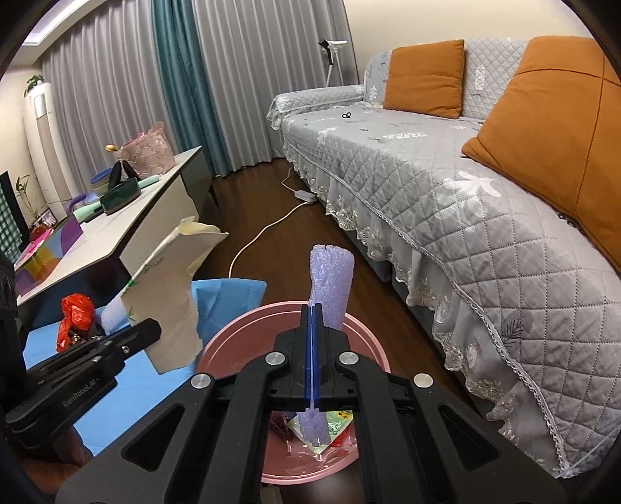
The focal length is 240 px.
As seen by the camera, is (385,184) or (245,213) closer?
(385,184)

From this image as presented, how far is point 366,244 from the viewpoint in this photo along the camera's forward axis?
609 mm

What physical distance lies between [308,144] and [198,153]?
649 millimetres

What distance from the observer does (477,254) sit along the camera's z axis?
244mm

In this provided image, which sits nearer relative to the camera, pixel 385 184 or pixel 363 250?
pixel 385 184

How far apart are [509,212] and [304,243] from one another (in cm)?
77.8

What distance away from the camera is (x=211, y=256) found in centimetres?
97.3

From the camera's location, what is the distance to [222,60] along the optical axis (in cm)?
139.8

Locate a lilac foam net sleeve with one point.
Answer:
(330,287)

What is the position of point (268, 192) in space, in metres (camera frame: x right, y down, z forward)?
(-0.264, -0.388, 1.447)

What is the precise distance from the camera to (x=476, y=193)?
0.239 m

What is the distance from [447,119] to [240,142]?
172.1 cm

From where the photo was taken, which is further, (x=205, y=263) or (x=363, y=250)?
(x=205, y=263)

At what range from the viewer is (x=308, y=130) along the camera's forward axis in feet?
2.787

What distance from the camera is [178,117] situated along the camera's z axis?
61.03 inches

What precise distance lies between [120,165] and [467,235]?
94.7 centimetres

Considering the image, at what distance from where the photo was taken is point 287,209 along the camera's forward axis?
120.4 centimetres

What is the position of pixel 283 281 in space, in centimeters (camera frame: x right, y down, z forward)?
(-8.9, 8.9, 78.7)
